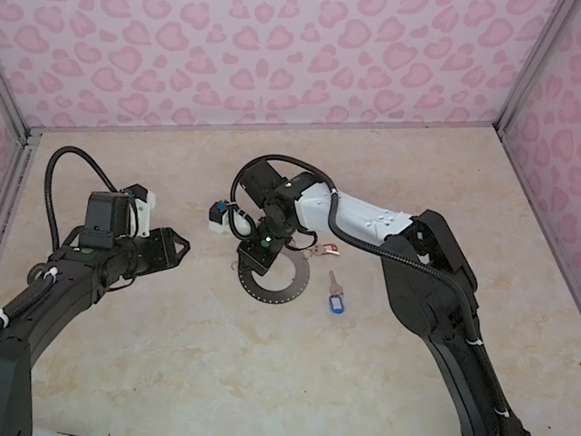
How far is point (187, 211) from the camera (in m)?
1.081
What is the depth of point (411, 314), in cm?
60.8
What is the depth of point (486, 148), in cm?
120.8
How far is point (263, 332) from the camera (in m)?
0.908
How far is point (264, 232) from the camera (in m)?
0.866
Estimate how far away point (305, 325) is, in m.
0.915
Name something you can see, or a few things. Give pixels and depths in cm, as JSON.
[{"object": "key with blue tag", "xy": [337, 306], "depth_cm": 92.6}]
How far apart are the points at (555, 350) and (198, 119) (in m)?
0.864
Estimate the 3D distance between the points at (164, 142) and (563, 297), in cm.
88.7
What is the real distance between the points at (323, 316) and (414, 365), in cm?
17.2
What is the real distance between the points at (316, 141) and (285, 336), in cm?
48.3
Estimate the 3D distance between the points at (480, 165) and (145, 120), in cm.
79.5
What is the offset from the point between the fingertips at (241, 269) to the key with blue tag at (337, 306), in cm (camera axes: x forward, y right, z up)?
-5.1, 17.5, -5.7
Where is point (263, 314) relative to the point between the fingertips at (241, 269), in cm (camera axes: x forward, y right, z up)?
-4.6, 4.1, -7.3
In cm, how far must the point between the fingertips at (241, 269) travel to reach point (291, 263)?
10.3
